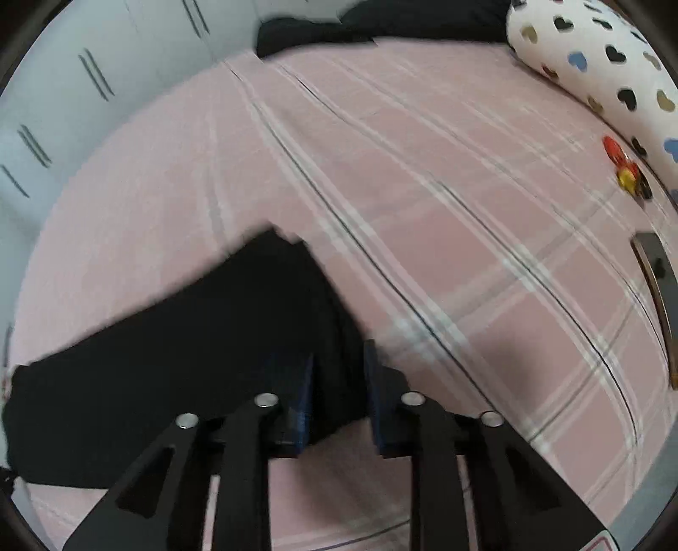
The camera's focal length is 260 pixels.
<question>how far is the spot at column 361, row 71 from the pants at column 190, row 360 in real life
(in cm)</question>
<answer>About 47.3 cm.</answer>
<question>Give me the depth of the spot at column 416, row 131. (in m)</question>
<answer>About 0.227 m.</answer>
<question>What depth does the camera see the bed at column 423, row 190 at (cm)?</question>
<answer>About 18.6 cm.</answer>
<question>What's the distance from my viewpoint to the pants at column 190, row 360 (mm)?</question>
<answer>About 143 mm.</answer>
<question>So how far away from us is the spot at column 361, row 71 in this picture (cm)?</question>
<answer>About 33.7 cm.</answer>
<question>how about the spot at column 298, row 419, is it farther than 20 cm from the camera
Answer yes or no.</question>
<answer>No.</answer>
